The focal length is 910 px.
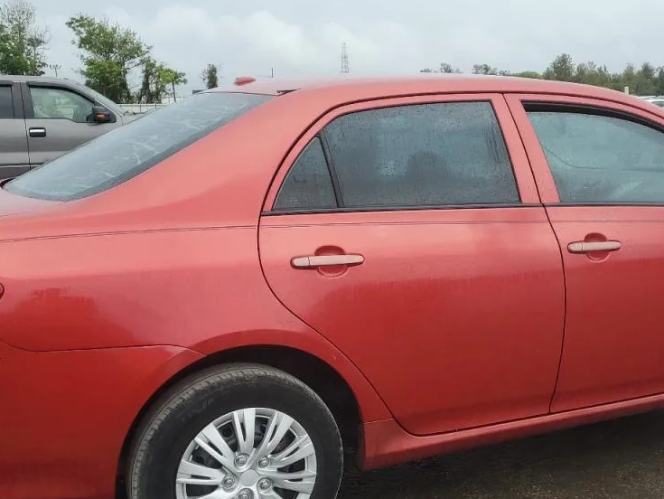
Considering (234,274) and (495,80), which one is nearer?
(234,274)

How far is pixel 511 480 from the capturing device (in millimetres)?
3619

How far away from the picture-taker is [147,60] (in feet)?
120

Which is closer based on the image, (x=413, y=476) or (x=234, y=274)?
(x=234, y=274)

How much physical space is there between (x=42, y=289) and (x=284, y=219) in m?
0.76

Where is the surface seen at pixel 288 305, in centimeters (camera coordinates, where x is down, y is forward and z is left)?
(18, 287, 13)

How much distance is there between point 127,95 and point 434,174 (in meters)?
34.4

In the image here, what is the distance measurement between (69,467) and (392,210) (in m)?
1.31

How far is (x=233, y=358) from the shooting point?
2.90 meters

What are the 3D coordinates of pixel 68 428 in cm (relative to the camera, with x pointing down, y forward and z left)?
(52, 272, 77)

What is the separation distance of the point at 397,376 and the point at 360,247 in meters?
0.46

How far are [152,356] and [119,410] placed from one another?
19cm

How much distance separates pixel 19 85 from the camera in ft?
37.2

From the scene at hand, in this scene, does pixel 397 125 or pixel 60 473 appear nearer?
pixel 60 473

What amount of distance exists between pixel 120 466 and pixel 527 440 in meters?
1.95

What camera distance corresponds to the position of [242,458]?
2.87m

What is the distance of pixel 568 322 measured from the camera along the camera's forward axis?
3.27 meters

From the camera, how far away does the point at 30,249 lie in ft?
8.87

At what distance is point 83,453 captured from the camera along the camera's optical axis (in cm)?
275

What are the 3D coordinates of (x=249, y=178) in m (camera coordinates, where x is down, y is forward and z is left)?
(-0.22, 2.97, 0.26)

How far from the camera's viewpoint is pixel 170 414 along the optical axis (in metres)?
2.75
